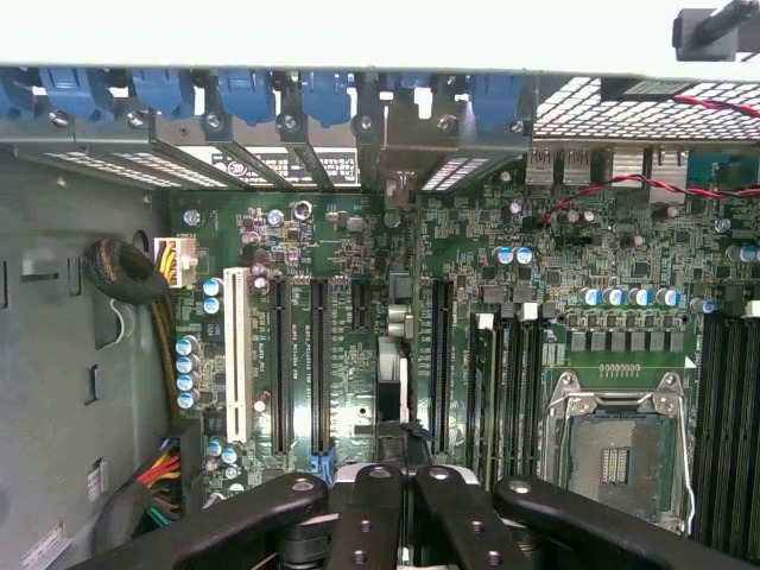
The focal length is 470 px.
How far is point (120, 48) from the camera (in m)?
0.082
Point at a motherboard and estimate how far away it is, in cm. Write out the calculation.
Position in the image: (526, 327)
Endpoints: (177, 318), (711, 363)
Apparent size = √((711 − 177)² + (363 − 318)²) = 536 px
Actual size ≈ 27.9 cm
Distance = focal length × actual size ÷ apparent size = 470 × 27.9 ÷ 536 = 24.5 cm
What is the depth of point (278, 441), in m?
0.241
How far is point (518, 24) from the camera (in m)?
0.084
